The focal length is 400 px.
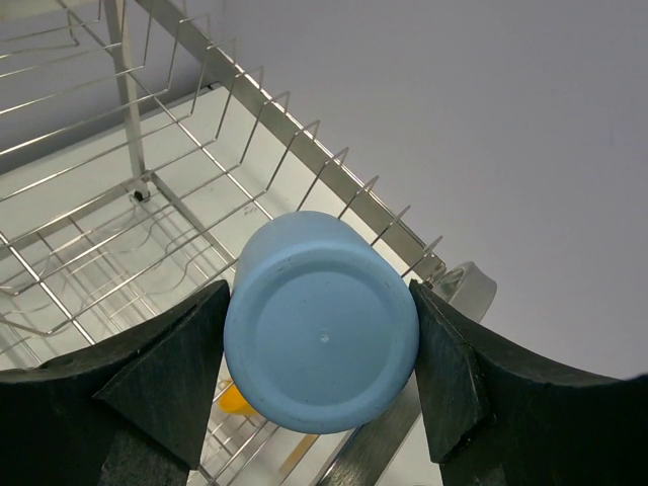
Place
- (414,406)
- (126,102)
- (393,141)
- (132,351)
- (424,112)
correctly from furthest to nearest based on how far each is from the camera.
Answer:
1. (393,141)
2. (424,112)
3. (126,102)
4. (414,406)
5. (132,351)

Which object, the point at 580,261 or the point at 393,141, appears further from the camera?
the point at 393,141

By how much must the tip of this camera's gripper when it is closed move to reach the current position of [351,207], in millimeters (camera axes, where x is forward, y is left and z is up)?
(166, -21, 45)

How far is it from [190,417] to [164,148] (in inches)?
25.96

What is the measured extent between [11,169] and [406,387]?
68.2cm

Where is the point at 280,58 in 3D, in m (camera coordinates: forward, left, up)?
(0.682, 0.088, 0.315)

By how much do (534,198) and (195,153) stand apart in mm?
544

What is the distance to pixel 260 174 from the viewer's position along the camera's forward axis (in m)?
0.720

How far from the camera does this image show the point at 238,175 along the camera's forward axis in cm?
70.2

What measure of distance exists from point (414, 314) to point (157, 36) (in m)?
0.699

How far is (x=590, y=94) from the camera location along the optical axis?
0.422 metres

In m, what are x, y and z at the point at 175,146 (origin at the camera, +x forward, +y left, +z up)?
(0.688, 0.272, 0.165)

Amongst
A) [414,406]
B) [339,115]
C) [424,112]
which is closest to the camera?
[414,406]

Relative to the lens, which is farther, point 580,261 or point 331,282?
point 580,261

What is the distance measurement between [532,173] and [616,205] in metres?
0.101

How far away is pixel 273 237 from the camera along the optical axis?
13.5 centimetres

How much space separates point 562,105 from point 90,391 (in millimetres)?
516

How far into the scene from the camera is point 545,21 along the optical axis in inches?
16.24

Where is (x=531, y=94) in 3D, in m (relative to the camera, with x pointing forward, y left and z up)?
(0.460, -0.232, 0.171)

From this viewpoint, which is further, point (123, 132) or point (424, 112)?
point (123, 132)

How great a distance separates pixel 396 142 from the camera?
62.3 cm

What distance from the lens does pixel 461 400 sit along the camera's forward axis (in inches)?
3.23

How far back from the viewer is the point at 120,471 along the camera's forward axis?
7.5 centimetres

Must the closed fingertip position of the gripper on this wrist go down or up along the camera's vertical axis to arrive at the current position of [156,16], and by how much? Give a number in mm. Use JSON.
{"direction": "up", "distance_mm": 208}

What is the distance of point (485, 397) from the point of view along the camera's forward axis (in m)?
0.072

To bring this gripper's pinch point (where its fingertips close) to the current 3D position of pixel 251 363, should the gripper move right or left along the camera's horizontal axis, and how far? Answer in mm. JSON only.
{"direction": "left", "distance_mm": 18}

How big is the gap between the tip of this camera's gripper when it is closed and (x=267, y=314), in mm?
37
